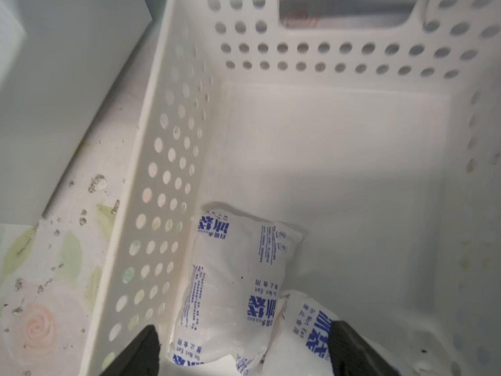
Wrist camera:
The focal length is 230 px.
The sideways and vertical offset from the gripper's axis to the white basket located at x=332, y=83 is 7.8 centimeters to the right and 8.8 centimeters up.
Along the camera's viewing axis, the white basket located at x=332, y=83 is 19.4 centimeters out.
